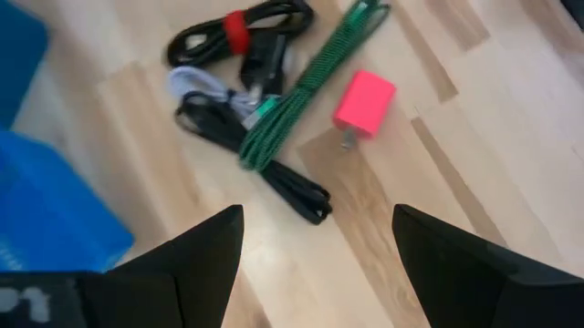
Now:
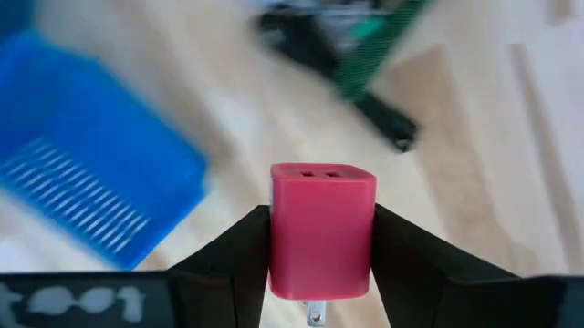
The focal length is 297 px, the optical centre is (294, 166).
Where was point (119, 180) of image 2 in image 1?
[48, 265]
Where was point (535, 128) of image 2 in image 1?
[457, 193]
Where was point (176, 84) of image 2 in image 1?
[113, 168]
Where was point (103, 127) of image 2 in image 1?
[45, 210]
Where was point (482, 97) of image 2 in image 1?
[393, 166]
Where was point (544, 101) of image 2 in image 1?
[456, 166]
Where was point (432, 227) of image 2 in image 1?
[375, 317]
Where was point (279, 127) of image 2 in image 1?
[202, 204]
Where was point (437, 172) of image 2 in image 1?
[366, 247]
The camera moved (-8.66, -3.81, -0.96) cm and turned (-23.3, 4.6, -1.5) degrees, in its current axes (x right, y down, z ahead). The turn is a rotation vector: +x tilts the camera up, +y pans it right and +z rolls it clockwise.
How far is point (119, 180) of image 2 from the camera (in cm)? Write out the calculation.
Match in image 1: (48, 265)
Lens distortion: small
Without the rotation = (48, 265) rotated by (23.3, -4.6, 1.5) degrees = (17, 136)
Shift in x = 17 − 119 = -102 px
Pixels from centre = 17 − 294 = -277 px
Depth = (focal length × move right − pixels from centre × move ahead) ÷ shift = (297 × (-8.66) − (-277) × (-0.96)) ÷ (-102) = (-2572.02 − 265.92) ÷ (-102) = -2837.94 ÷ (-102) = 27.8 cm
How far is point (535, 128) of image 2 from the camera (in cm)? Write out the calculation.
Match in image 1: (457, 193)
Lens distortion: small
Without the rotation = (457, 193) rotated by (23.3, -4.6, 1.5) degrees = (434, 74)
Shift in x = 434 − 535 = -101 px
Pixels from centre = 434 − 294 = 140 px
Depth = (focal length × move right − pixels from centre × move ahead) ÷ shift = (297 × (-8.66) − 140 × (-0.96)) ÷ (-101) = (-2572.02 − (-134.4)) ÷ (-101) = -2437.62 ÷ (-101) = 24.1 cm
